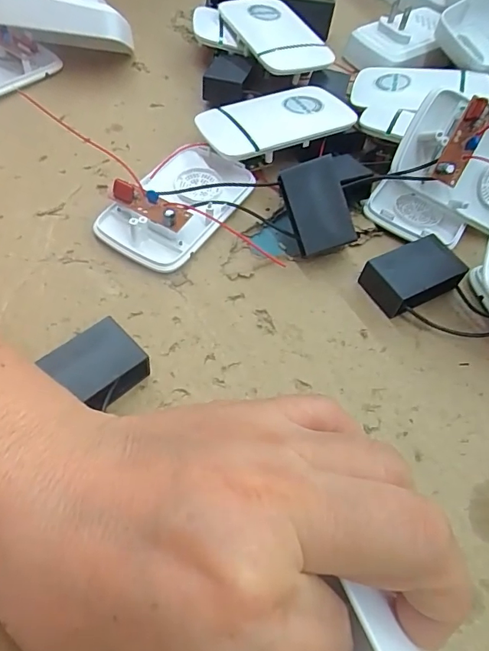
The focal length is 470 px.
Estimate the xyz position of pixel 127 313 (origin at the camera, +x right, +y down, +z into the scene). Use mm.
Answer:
(-59, -6, 237)

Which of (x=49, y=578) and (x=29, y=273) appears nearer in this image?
(x=49, y=578)

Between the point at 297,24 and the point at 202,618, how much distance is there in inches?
15.32

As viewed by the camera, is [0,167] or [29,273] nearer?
[29,273]

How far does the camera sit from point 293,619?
0.10 metres

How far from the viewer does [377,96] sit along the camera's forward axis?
34.1cm

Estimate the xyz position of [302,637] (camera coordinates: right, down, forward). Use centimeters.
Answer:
(1.3, 6.9, 10.6)

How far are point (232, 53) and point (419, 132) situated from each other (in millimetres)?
171

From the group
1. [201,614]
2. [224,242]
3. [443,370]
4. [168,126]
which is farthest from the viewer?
[168,126]

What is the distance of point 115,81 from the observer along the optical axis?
351 mm

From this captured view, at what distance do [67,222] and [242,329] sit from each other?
0.400 ft

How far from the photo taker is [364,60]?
37.2cm

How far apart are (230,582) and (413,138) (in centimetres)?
24.3

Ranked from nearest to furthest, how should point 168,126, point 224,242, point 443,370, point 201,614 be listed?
point 201,614 → point 443,370 → point 224,242 → point 168,126

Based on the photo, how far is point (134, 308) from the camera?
9.44 inches

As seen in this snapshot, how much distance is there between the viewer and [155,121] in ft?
1.06

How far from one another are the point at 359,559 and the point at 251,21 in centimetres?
37.2

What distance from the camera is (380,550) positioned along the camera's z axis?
10.9 centimetres

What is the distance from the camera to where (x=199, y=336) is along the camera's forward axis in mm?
233

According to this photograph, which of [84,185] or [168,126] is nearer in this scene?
[84,185]

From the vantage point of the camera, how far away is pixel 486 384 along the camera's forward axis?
232mm

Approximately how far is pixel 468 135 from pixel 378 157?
65 mm

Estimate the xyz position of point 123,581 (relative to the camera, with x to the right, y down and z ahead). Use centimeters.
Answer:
(-2.6, 5.6, 10.3)
